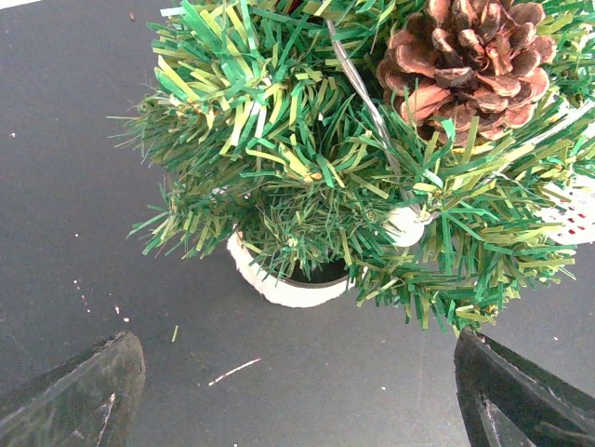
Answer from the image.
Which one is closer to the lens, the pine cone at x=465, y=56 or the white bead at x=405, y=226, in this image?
the pine cone
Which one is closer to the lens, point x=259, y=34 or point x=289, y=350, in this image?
point x=259, y=34
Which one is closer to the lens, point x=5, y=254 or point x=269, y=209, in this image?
point x=269, y=209
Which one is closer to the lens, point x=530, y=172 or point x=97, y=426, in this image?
point x=97, y=426
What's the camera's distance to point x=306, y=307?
roughly 0.304 meters
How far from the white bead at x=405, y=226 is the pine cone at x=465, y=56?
roughly 0.061 meters
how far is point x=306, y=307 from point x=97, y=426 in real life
roughly 0.233 meters
